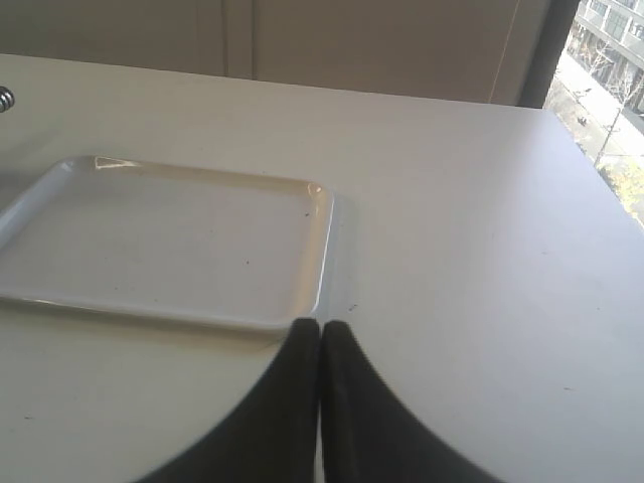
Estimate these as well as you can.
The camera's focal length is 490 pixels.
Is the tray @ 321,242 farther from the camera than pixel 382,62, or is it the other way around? pixel 382,62
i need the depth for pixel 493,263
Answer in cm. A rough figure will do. 42 cm
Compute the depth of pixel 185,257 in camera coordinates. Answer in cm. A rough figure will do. 40 cm
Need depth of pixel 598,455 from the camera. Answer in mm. 277 mm
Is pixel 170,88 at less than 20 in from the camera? no
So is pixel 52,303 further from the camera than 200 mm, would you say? yes
